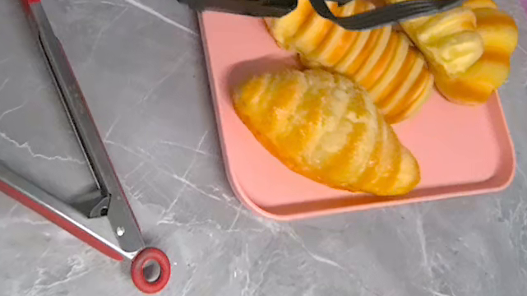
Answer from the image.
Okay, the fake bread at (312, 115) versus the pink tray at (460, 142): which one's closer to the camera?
the fake bread

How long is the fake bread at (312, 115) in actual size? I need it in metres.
0.106 metres

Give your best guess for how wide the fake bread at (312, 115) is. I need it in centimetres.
6.8 centimetres

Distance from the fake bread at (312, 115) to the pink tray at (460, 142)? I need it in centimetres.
17.1 centimetres

